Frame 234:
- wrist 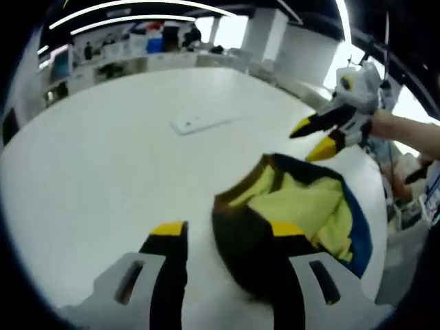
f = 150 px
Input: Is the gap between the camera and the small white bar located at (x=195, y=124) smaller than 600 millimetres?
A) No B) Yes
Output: B
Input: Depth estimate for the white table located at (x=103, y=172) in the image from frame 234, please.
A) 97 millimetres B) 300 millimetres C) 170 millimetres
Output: C
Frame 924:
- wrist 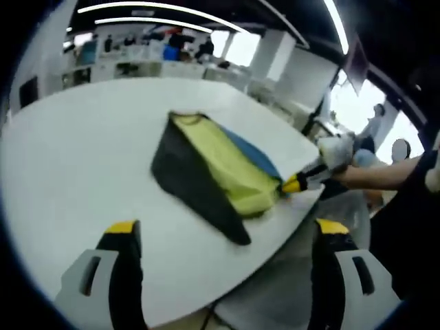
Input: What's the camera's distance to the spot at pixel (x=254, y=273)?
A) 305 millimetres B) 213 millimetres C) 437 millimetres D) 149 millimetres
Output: B
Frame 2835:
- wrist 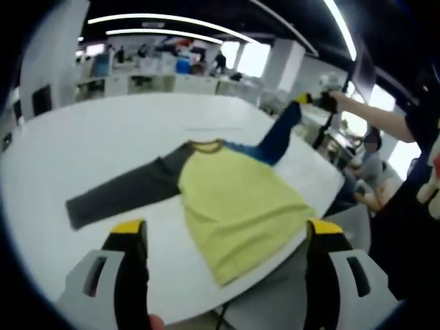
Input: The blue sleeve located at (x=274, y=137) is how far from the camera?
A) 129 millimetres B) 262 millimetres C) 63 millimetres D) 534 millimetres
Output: D
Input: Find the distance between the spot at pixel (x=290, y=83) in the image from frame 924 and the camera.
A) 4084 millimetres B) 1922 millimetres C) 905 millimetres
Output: A
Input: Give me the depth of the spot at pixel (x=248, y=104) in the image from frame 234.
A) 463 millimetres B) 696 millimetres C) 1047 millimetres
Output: A
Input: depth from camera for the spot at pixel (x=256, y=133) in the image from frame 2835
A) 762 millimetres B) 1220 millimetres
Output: A
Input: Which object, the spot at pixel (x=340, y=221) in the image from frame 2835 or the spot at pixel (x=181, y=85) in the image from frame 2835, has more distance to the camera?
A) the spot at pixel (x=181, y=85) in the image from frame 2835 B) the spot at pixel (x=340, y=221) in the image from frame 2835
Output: A
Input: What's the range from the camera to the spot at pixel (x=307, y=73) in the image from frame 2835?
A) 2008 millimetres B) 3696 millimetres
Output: B
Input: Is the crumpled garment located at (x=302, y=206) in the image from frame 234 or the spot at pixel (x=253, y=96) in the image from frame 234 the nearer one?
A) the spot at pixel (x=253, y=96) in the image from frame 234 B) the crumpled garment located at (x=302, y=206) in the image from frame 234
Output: B
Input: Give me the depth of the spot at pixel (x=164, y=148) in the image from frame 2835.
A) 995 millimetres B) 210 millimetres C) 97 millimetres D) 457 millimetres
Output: D
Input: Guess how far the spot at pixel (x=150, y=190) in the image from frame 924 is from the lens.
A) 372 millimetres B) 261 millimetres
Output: B
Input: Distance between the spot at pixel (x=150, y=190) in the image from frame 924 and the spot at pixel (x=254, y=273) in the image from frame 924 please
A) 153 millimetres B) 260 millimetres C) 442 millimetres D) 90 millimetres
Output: B
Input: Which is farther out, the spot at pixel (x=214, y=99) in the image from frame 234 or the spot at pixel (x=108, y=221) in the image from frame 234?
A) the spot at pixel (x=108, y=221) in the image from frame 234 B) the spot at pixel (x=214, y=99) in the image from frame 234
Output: B
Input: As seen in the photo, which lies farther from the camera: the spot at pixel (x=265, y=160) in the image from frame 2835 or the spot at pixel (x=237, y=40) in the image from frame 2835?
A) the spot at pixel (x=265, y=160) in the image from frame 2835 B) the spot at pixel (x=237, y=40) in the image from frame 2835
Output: B
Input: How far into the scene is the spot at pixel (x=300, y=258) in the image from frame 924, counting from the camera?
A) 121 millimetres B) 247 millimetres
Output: B
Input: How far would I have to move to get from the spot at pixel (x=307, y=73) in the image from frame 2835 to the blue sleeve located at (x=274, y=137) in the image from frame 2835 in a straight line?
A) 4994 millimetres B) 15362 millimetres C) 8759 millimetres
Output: A
